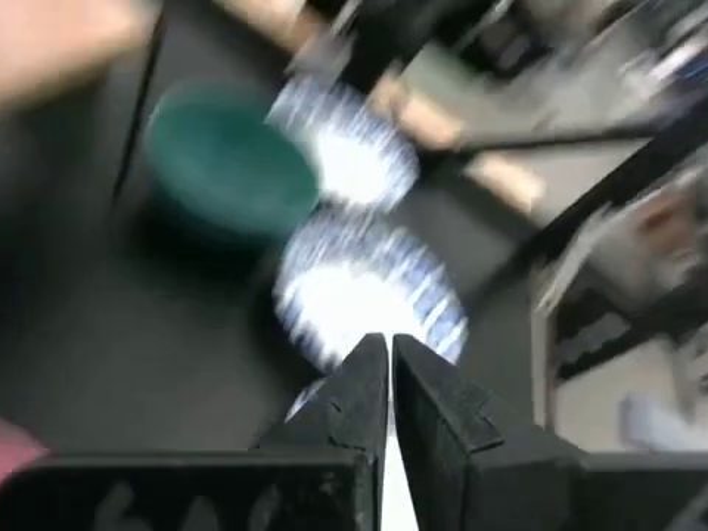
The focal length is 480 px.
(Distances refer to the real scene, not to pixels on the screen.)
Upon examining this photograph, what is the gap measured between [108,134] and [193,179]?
0.085 m

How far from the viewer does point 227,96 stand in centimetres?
42.7

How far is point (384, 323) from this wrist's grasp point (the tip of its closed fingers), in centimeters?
35.6

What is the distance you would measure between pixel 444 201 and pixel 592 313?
0.319 metres

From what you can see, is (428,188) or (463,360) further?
(428,188)

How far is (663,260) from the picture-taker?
10.589 feet

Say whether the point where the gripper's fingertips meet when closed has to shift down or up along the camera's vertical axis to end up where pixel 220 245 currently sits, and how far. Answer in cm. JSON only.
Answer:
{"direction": "up", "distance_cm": 3.8}

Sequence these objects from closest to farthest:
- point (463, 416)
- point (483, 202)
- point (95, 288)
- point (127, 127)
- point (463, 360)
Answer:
point (463, 416) → point (95, 288) → point (127, 127) → point (463, 360) → point (483, 202)

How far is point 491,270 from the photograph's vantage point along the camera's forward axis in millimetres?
624

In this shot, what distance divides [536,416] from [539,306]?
17.3cm

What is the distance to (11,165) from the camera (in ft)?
1.184

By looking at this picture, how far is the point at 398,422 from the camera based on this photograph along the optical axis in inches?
3.63

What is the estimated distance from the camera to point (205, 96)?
415 millimetres

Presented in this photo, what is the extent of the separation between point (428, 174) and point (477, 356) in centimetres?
27.8

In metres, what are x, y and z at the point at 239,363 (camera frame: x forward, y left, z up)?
(0.368, 0.089, -0.076)

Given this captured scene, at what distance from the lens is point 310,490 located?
3.5 cm

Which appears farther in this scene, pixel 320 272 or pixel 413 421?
pixel 320 272

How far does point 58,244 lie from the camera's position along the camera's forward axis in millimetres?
346

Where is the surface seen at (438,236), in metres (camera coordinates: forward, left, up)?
(0.603, -0.106, 0.036)

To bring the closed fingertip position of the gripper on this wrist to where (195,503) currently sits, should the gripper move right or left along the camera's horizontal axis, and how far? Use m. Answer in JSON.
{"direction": "left", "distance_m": 0.020}

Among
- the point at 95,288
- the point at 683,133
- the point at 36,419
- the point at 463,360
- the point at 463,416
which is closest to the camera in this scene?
the point at 463,416

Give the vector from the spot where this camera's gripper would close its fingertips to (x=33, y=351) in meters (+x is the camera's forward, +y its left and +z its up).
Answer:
(0.190, 0.214, -0.035)

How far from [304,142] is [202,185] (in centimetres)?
10.2

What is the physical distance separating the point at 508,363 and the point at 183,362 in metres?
0.354

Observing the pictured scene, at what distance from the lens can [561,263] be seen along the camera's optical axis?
0.665m

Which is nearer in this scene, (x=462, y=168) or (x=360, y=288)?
(x=360, y=288)

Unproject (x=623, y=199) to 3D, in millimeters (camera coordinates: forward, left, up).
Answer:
(646, -362, 88)
